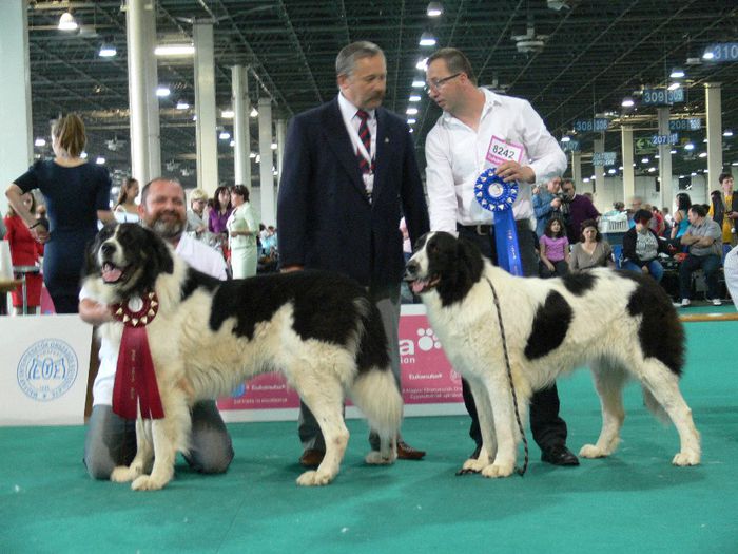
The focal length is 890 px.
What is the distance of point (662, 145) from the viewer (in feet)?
107

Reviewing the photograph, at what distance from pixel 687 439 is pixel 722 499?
753mm

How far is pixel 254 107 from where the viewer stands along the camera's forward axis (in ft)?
115

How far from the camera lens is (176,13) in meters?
21.4

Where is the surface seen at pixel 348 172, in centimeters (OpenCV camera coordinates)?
(-11, -56, 473)

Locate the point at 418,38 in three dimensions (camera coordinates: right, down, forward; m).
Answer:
(1.47, -7.14, 26.59)

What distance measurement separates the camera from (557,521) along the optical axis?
3.49 metres

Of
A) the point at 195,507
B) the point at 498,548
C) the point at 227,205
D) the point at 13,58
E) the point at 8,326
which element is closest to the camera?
the point at 498,548

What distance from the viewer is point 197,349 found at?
14.3 ft

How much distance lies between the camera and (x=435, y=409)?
6547mm

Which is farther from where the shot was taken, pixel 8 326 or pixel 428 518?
pixel 8 326

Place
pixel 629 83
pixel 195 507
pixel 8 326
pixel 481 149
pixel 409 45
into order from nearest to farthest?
pixel 195 507 < pixel 481 149 < pixel 8 326 < pixel 409 45 < pixel 629 83

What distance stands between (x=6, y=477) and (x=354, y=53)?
2.88 meters

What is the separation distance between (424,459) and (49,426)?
2.92 m

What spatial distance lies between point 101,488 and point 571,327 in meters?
2.46

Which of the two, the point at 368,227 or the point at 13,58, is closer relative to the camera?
the point at 368,227

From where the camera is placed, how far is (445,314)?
14.2ft

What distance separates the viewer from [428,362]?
6.56m

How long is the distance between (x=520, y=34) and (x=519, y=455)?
21.4m

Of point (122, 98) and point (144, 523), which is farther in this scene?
point (122, 98)

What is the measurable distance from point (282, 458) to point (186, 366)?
1041 millimetres

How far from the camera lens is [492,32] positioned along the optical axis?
26.1 meters

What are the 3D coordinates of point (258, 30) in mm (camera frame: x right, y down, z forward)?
(-3047, -6824, 24547)
